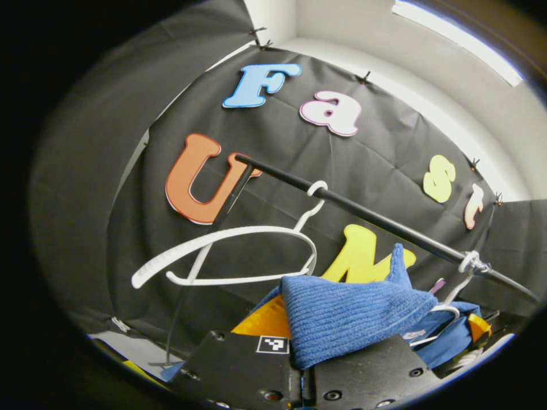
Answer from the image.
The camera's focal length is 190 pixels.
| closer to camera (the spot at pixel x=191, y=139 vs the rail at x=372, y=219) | rail at x=372, y=219 |
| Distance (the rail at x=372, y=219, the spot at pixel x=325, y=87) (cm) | 65 |
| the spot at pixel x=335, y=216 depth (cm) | 49 |
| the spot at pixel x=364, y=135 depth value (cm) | 52 |
